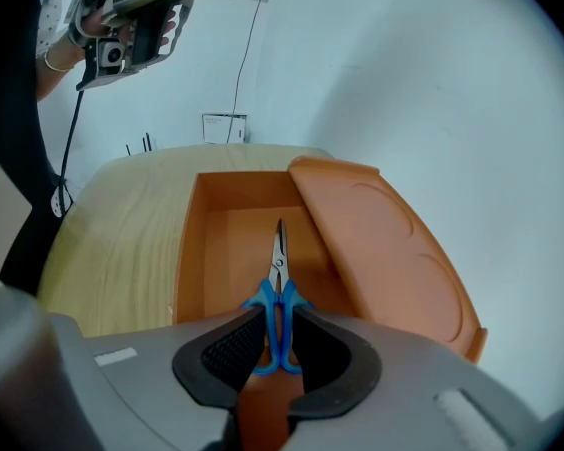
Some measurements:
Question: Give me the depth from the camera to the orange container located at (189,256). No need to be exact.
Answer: The orange container located at (189,256) sits about 10 cm away.

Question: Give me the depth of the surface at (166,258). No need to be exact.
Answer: The surface at (166,258) sits about 13 cm away.

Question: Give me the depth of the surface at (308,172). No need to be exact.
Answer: The surface at (308,172) sits about 17 cm away.

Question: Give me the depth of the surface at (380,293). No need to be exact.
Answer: The surface at (380,293) sits about 9 cm away.

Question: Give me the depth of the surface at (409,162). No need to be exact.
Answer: The surface at (409,162) sits about 22 cm away.

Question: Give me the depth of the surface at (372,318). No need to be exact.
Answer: The surface at (372,318) sits about 8 cm away.

